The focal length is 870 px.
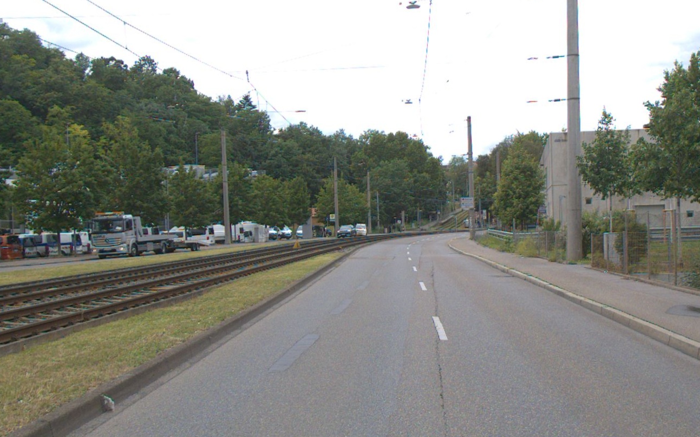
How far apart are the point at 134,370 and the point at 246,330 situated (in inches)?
159

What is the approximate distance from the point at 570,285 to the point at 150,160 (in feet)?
178

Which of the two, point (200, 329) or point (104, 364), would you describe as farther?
point (200, 329)

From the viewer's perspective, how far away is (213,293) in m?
19.5

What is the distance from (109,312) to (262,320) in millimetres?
3642

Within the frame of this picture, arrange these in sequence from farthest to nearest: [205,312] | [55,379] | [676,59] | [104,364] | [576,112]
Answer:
[676,59] → [576,112] → [205,312] → [104,364] → [55,379]

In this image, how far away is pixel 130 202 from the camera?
68875 mm

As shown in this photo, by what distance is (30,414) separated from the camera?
262 inches

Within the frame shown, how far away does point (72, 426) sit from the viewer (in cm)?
654

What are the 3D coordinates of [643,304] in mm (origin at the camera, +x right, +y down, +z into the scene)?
(5227, 1466, 15332)

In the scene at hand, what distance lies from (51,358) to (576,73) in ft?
91.3

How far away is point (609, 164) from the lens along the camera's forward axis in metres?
31.8

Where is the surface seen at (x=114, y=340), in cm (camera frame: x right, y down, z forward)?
(-295, 146, 1111)

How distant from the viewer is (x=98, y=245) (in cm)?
5508

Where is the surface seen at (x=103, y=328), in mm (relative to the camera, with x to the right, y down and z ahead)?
(-3577, 1522, 12896)

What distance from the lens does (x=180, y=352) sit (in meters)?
9.70

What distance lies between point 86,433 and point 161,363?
2.32 metres

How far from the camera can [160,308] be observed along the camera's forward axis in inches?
640

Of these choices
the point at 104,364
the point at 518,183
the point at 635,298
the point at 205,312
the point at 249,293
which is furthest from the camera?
the point at 518,183

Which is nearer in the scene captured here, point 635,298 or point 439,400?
point 439,400

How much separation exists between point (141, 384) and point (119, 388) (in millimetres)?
525

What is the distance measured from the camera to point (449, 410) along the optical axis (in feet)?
23.9

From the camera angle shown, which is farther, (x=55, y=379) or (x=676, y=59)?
(x=676, y=59)
